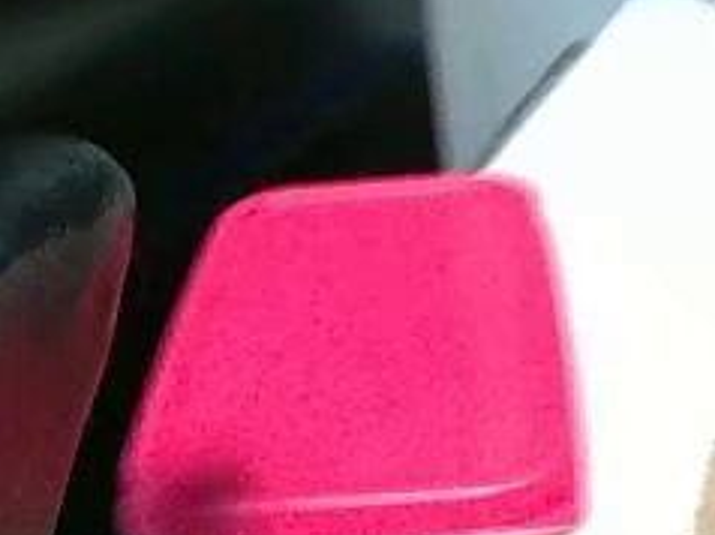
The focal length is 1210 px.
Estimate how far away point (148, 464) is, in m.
0.160
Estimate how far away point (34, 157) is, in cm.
8.8
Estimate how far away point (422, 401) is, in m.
0.167
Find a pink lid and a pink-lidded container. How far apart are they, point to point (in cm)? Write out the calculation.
Pink lid: at (359, 383), depth ≈ 17.2 cm
Pink-lidded container: at (352, 464), depth ≈ 15.6 cm
Gap in the image plane ≈ 0.7 cm
Depth gap = 17.2 − 15.6 = 1.6 cm
Distance = √(gap in the image plane² + depth gap²) = √(0.7² + 1.6²) = 1.7 cm
